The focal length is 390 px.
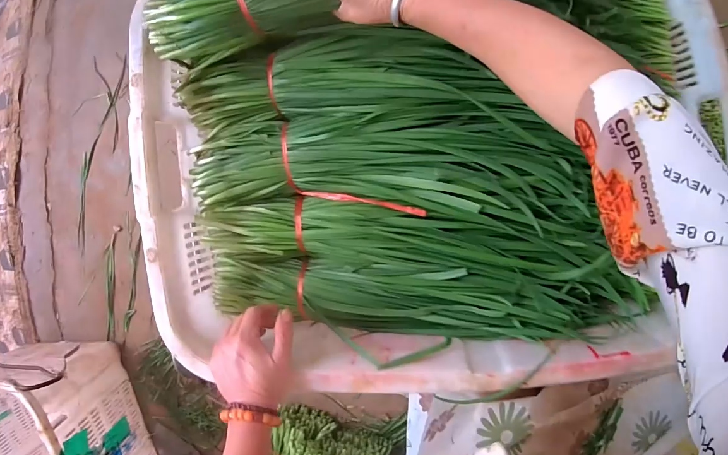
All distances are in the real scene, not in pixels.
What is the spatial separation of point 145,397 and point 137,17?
2.951 ft

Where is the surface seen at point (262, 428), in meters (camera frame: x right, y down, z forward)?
(-0.086, 0.177, 0.301)

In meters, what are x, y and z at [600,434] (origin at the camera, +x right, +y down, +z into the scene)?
(0.329, 0.255, 0.389)

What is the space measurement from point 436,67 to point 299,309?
0.970 feet

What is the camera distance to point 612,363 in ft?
1.002

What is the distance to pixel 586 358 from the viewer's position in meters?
0.317

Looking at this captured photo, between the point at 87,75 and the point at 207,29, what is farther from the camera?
the point at 87,75

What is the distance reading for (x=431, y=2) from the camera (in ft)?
0.797

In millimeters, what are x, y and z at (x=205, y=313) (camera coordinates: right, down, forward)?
(-183, 99, 416)

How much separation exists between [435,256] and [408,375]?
0.399 ft

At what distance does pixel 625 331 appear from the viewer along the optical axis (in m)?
0.350

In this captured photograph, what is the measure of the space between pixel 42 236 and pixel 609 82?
1174mm

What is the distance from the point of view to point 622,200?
16.4 cm

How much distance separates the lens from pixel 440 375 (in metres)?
0.336

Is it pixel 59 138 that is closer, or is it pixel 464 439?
pixel 464 439

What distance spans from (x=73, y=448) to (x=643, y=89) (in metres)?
0.931

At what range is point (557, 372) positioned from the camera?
1.030ft

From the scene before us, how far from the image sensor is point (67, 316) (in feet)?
2.667

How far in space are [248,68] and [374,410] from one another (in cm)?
67.5

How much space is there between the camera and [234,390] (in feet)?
1.075
